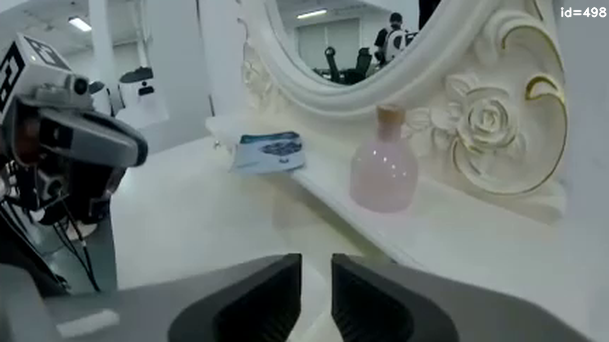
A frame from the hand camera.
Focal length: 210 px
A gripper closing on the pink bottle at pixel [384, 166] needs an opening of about 6.9 cm.
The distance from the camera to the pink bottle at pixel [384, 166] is 21.0 cm.
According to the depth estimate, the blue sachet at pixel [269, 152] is 34.7 cm from the camera.
